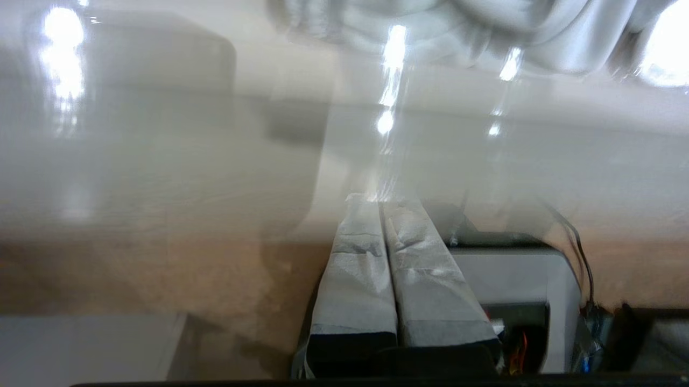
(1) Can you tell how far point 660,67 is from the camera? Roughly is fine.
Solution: 760 mm
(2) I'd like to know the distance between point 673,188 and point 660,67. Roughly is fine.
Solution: 320 mm
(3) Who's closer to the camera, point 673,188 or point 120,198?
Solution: point 120,198
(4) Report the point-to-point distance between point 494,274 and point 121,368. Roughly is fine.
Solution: 630 mm
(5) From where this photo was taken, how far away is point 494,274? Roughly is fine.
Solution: 547 mm
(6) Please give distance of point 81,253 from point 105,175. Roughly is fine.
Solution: 163 mm
